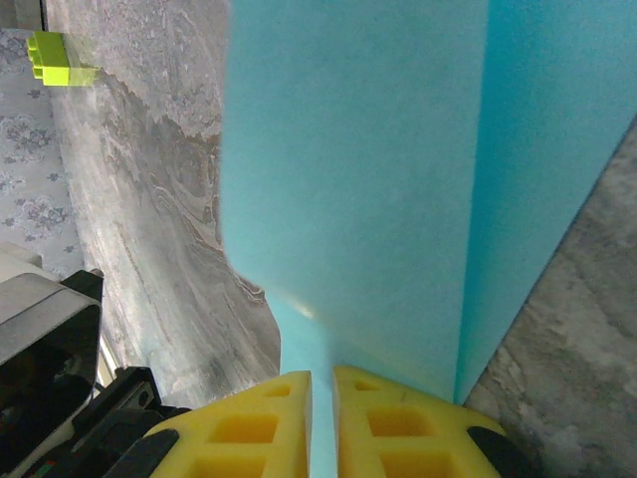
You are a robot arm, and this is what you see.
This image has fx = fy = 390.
| viewer distance to the spot at pixel (118, 112) (cm) | 22.7 |
| greater camera distance (the spot at pixel (501, 351), the spot at pixel (81, 87)) | spot at pixel (81, 87) |
| the spot at pixel (419, 187) ↔ the spot at pixel (501, 351) distance (cm) | 3.0 |
| camera proximity the spot at pixel (57, 28) vs the spot at pixel (282, 244) | spot at pixel (282, 244) |
| the spot at pixel (419, 187) camera depth (cm) | 6.9 |
| point-to-point distance the spot at pixel (118, 112)–the spot at pixel (435, 326) (cm) | 22.8 |
